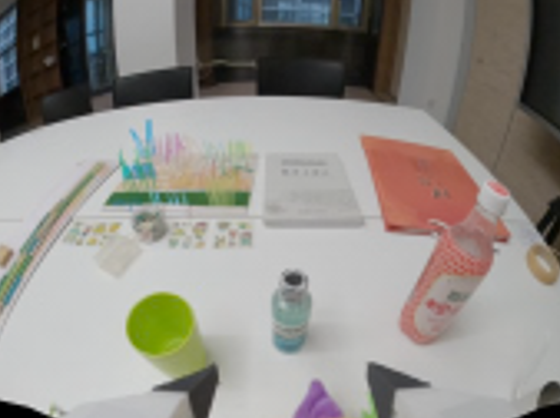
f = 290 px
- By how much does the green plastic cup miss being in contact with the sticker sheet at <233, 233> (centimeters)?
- 16 centimeters
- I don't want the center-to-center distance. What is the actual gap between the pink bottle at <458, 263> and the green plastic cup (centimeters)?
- 23 centimeters
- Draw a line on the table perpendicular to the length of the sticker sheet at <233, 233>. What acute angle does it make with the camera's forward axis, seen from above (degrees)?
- 2°
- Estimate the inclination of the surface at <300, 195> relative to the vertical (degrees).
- 90°
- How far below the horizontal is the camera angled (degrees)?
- 38°
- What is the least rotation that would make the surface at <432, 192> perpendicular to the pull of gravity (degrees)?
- 1°
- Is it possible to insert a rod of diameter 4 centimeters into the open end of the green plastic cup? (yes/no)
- yes
